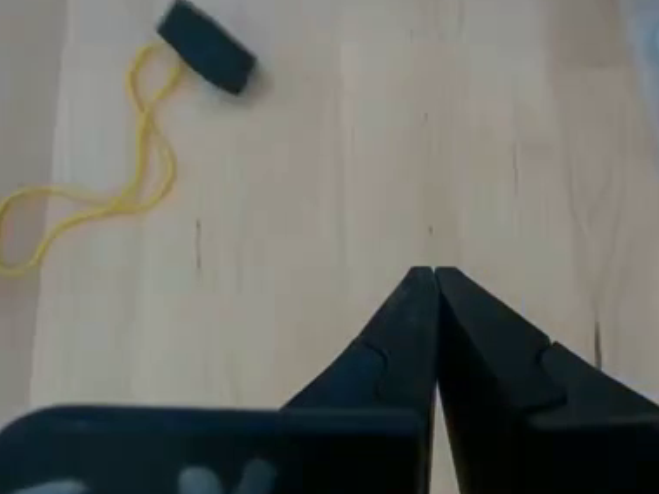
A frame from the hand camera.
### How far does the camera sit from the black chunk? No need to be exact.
0.25 m

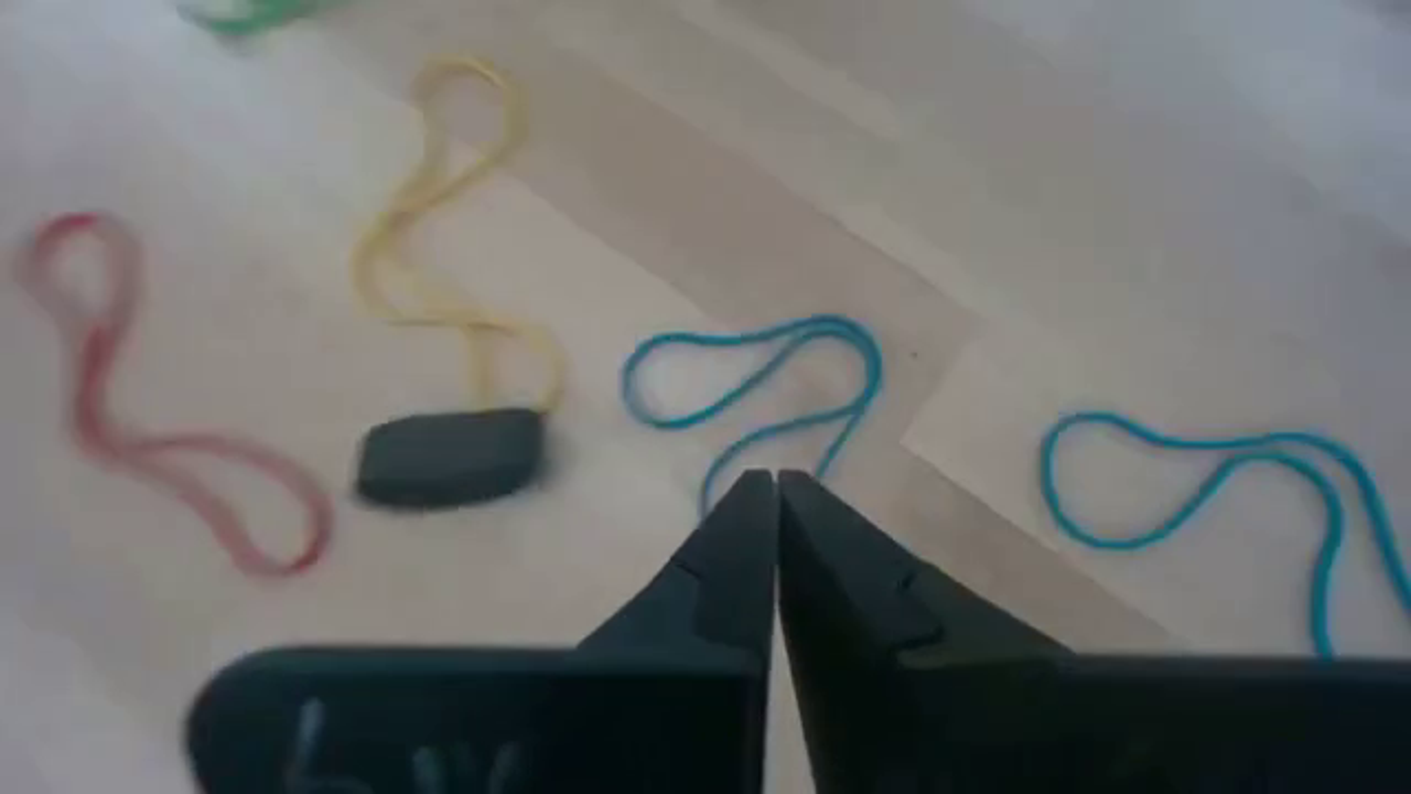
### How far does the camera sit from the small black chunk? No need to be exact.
0.20 m

